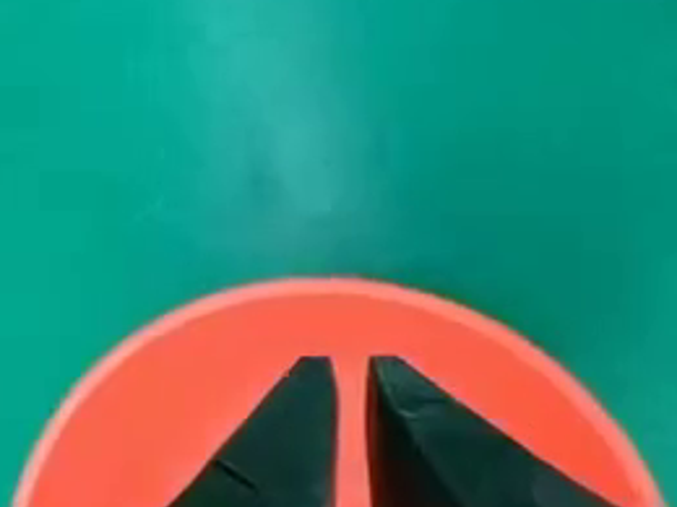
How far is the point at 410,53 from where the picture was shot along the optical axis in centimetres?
24.8

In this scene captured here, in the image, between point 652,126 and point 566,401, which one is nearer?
point 566,401

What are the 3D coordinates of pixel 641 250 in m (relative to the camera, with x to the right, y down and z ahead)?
(0.083, -0.001, 0.241)

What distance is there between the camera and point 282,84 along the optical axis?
0.830 feet

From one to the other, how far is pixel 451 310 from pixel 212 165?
0.348 feet

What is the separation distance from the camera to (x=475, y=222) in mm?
246

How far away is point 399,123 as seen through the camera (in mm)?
249

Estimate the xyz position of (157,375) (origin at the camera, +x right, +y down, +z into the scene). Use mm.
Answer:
(-41, 27, 190)

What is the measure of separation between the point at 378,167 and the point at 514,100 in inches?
1.66

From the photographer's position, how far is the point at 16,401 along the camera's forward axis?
26.5 cm

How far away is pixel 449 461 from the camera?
77 mm

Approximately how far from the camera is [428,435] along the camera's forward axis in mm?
83

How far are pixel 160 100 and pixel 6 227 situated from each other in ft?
0.210

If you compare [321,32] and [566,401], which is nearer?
[566,401]

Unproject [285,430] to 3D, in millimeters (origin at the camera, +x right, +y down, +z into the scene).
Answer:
(-5, 17, 83)

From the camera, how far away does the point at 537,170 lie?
24.4cm

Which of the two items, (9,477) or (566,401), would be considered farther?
(9,477)

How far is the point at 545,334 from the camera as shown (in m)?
0.245

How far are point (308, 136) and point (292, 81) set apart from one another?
0.017m

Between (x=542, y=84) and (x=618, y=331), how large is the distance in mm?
72

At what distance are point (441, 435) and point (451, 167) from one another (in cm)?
17.0
